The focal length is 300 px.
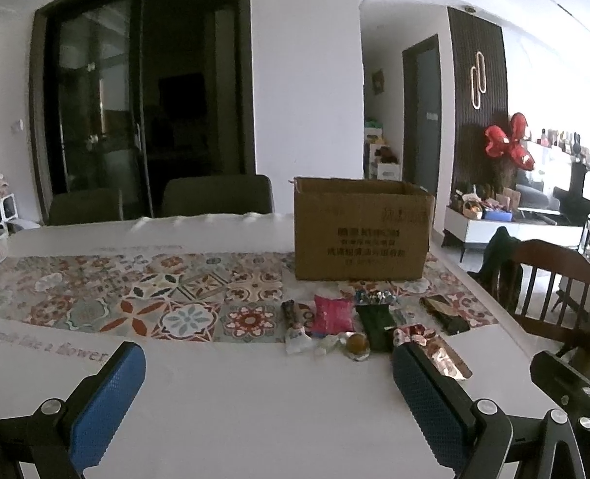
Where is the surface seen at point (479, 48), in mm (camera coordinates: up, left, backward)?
(1794, -1758, -1967)

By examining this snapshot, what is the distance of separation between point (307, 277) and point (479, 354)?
0.995 feet

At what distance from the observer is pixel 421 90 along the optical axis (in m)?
2.997

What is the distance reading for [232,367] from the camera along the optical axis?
312 mm

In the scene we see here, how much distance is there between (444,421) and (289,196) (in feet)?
5.351

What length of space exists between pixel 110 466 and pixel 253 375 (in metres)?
0.184

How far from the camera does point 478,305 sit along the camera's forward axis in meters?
0.424

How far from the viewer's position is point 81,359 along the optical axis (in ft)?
0.956

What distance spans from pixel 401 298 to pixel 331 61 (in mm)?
1434

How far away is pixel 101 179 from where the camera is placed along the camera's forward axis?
1.668 meters

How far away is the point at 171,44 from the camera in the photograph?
57.16 inches

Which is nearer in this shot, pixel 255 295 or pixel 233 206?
pixel 255 295

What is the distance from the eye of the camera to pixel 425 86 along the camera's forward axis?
2.886 metres

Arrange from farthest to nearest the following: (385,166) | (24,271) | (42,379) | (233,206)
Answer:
(385,166)
(233,206)
(24,271)
(42,379)

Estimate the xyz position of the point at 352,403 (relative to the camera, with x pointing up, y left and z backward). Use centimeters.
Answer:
(-16.4, -6.1, -26.7)

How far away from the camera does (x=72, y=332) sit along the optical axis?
1.109 ft

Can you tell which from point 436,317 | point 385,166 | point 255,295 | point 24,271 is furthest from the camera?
point 385,166

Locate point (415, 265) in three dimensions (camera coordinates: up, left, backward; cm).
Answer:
(-4.2, -21.2, -49.4)

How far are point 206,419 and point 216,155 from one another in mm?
1708

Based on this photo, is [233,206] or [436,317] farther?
[233,206]

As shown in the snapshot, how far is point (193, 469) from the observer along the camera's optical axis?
0.612 ft

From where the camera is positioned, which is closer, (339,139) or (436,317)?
(436,317)

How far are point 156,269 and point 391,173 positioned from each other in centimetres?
361.4
